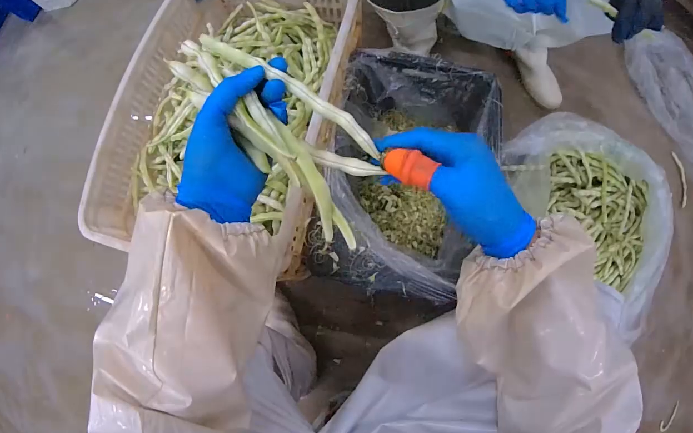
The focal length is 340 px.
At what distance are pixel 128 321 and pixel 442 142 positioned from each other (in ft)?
0.934

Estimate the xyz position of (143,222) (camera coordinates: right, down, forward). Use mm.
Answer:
(-141, 1, 209)

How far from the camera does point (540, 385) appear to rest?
233 mm

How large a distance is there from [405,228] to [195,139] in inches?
18.73

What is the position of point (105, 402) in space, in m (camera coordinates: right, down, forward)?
(-0.194, 0.144, 0.192)

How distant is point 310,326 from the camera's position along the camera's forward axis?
28.11 inches

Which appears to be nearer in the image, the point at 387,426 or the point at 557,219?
the point at 557,219

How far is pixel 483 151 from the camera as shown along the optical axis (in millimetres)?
256

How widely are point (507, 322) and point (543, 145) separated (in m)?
0.498

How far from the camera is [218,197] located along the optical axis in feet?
0.785

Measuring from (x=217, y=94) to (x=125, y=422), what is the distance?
0.876ft

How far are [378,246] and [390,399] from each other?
8.99 inches

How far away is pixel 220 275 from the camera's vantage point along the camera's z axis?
24.6 cm

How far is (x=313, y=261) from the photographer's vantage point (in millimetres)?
515

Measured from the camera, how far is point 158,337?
211 millimetres

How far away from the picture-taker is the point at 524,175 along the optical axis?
641 mm

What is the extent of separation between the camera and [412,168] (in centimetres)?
25.9

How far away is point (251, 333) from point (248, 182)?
5.56 inches

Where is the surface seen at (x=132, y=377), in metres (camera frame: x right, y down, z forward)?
(-0.172, 0.125, 0.211)
